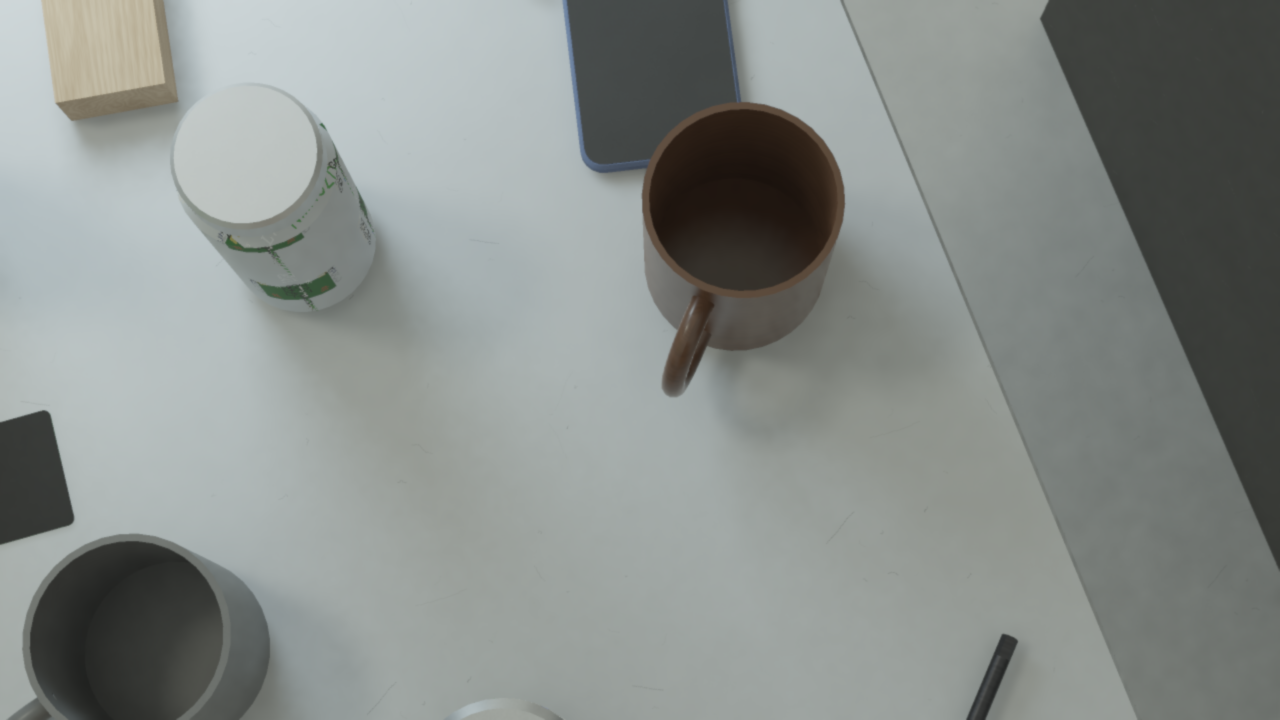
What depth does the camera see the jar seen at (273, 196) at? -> 31.5 inches.
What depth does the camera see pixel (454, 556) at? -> 35.9 inches.
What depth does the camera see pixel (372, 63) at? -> 37.7 inches.
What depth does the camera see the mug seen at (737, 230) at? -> 36.9 inches.
